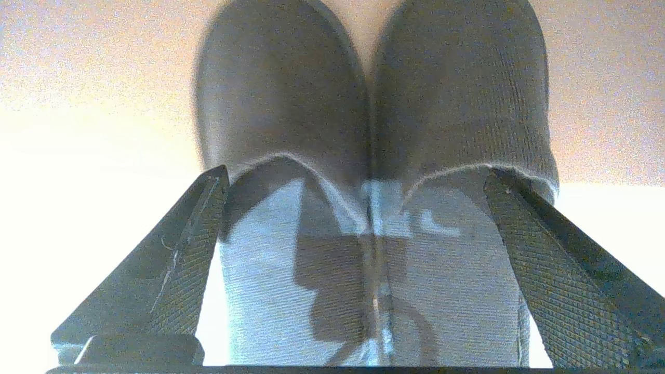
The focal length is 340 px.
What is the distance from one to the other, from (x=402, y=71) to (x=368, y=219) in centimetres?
9.1

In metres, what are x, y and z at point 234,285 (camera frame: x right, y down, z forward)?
(-0.048, 0.046, 0.160)

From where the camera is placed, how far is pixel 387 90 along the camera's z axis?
0.675ft

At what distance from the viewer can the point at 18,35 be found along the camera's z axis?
21.8cm

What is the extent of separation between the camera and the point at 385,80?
21.0cm

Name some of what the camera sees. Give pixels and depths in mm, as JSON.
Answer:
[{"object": "slippers", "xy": [371, 119], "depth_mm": 212}]

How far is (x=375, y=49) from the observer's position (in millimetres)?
218

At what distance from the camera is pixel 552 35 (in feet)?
0.686

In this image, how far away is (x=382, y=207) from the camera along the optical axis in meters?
0.192

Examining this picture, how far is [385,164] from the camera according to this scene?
0.642 feet

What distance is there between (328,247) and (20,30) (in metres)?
0.246

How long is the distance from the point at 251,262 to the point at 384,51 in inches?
6.03

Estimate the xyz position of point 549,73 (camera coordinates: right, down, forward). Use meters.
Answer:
(0.136, -0.073, 0.209)

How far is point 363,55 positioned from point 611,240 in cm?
18.8

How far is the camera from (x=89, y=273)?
0.202 m
